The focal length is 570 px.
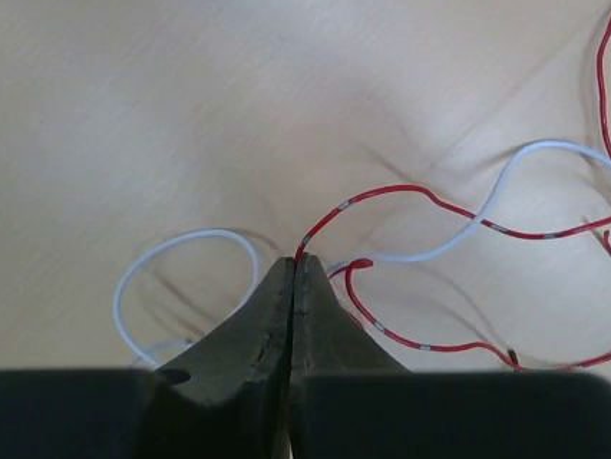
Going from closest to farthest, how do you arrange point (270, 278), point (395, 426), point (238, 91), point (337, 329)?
point (395, 426)
point (337, 329)
point (270, 278)
point (238, 91)

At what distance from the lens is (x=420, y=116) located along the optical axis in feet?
0.527

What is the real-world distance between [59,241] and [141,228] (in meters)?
0.025

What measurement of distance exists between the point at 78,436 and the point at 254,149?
13.4 centimetres

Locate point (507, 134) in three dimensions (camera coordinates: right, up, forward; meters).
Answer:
(0.059, 0.028, 0.162)

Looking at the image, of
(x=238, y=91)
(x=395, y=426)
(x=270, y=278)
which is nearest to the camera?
(x=395, y=426)

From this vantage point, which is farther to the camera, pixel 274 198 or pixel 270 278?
pixel 274 198

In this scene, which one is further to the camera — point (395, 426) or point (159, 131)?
point (159, 131)

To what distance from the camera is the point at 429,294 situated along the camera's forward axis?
0.572ft

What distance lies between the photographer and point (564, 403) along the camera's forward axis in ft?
0.108

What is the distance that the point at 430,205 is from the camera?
0.548 ft

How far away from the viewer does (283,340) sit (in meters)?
0.092

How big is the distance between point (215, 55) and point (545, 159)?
3.95 inches

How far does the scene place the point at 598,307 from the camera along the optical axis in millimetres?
177

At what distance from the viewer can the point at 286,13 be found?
0.501 feet

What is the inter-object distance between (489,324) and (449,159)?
0.054 meters

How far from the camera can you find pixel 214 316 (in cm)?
17.5

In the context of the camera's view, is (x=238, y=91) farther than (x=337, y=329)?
Yes

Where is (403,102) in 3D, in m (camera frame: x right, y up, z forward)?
(0.028, 0.036, 0.159)

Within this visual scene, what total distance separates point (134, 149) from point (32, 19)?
1.74 inches

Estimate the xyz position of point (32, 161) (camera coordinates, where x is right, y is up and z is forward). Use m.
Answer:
(-0.078, 0.020, 0.162)

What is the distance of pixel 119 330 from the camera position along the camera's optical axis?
176 mm
